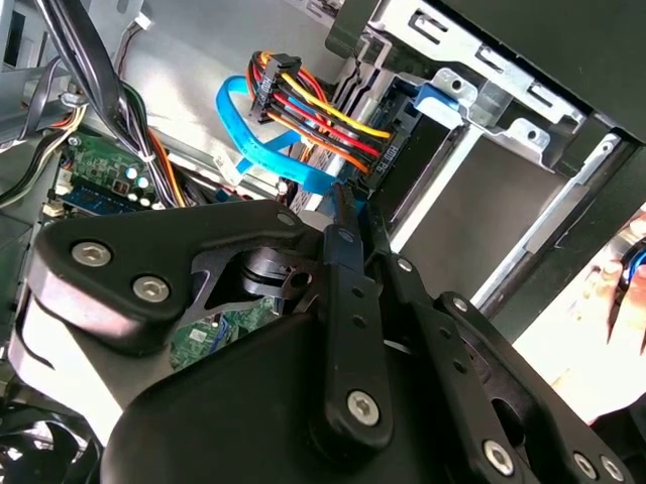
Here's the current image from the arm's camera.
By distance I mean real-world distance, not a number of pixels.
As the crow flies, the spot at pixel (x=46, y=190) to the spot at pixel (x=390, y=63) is 0.273 metres.
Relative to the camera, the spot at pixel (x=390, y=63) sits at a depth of 0.162 metres.
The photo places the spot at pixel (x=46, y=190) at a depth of 0.297 metres.
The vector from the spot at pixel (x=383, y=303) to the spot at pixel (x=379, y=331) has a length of 0.030 metres.
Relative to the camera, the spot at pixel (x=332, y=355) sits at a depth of 0.074 metres.
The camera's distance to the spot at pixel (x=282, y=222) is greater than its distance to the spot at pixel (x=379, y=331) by 0.029 metres.
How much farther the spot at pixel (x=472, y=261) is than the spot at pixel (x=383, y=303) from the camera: 0.096 metres.
